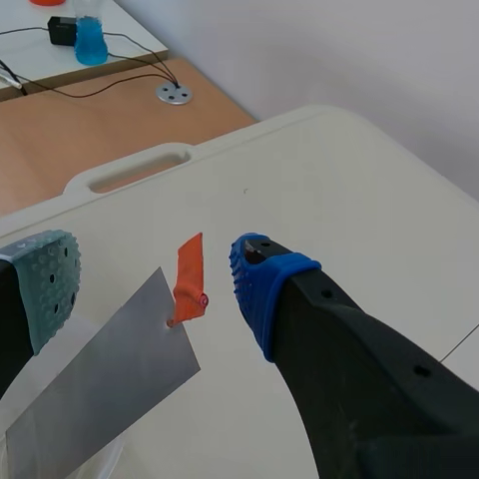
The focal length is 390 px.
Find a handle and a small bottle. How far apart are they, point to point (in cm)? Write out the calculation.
Handle: pixel (136, 167), depth ~ 37.1 cm
Small bottle: pixel (91, 50), depth ~ 80.3 cm
Gap in the image plane ~ 35.6 cm
Depth gap = 80.3 - 37.1 = 43.2 cm
Distance = sqrt(gap in the image plane**2 + depth gap**2) = sqrt(35.6**2 + 43.2**2) = 56.0 cm
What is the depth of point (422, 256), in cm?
33.0
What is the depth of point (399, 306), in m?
0.297
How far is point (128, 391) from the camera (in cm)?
14.5
